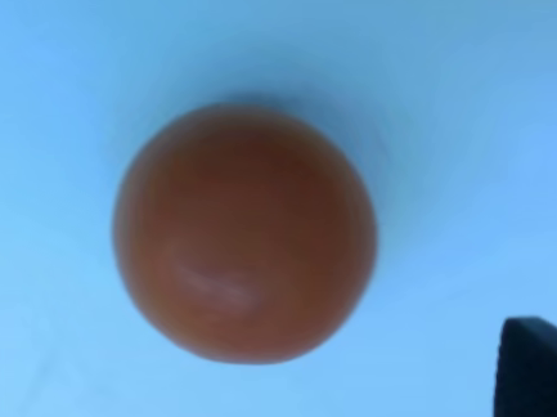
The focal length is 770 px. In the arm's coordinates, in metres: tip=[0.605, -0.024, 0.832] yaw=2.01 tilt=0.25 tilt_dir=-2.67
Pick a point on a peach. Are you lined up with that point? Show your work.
Peach: at (245, 231)
Spot straight below the gripper: (199, 267)
Gap right in the picture ≈ 0.011 m
Gap up in the picture ≈ 0.008 m
Picture right, in the arm's axes = (cos(yaw), sin(yaw)) = (cos(2.01), sin(2.01)) = (-0.425, 0.905)
Picture up, in the arm's axes = (-sin(yaw), cos(yaw)) = (-0.905, -0.425)
Move = gap right · picture right + gap up · picture up = 0.011 · (-0.425, 0.905) + 0.008 · (-0.905, -0.425) = (-0.012, 0.007) m
Goal = tip + move = (0.605, -0.024) + (-0.012, 0.007) = (0.593, -0.017) m
Length of the move = √((-0.012)² + 0.007²) = 0.014 m
Lined up (within 0.02 m)? 0.014 < 0.02, so yes
